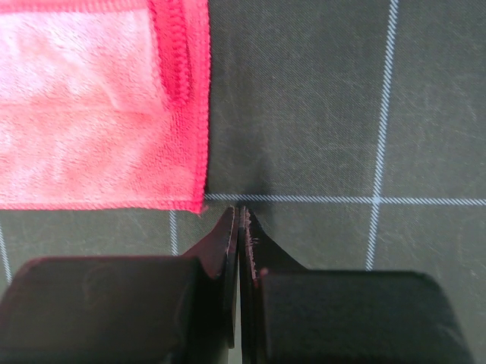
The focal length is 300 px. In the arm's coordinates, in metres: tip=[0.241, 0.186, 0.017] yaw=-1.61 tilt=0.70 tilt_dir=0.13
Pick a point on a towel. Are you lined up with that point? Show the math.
Towel: at (105, 77)
Spot straight below the gripper: (240, 213)
Offset right in the picture ≈ -0.054 m
Offset up in the picture ≈ 0.065 m
Picture right, in the arm's axes = (cos(yaw), sin(yaw)) = (cos(-1.61), sin(-1.61)) = (-0.039, -0.999)
Picture up, in the arm's axes = (-sin(yaw), cos(yaw)) = (0.999, -0.039)
Move = offset right × picture right + offset up × picture up = -0.054 × (-0.039, -0.999) + 0.065 × (0.999, -0.039) = (0.067, 0.051) m
New position = tip + move = (0.241, 0.186) + (0.067, 0.051) = (0.308, 0.237) m
Distance to move = √(0.067² + 0.051²) = 0.084 m
Lined up (within 0.02 m)? 0.084 ≥ 0.02, so no
